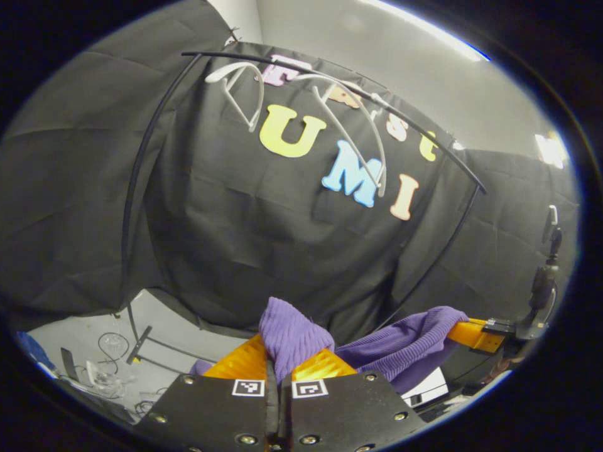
Prompt: What's the z-distance of the grey floor at <167, 339> from the camera in millimeters? Leave out the unit.
Response: 710

Prompt: If I'm looking through this camera, how far away is the surface at <161, 275> in millimeters? Leave out the unit.
Response: 946

Prompt: How far is the surface at <252, 143> from where the picture was taken in millimeters? Leave out the unit.
Response: 908

Prompt: What's the distance to the surface at <298, 346> from the camera position in millimeters? Leave out the unit.
Response: 100

Prompt: Find out if the surface at <446, 236> is farther than 620 mm from the camera
Write 1 for yes and 0 for no.
Response: 1

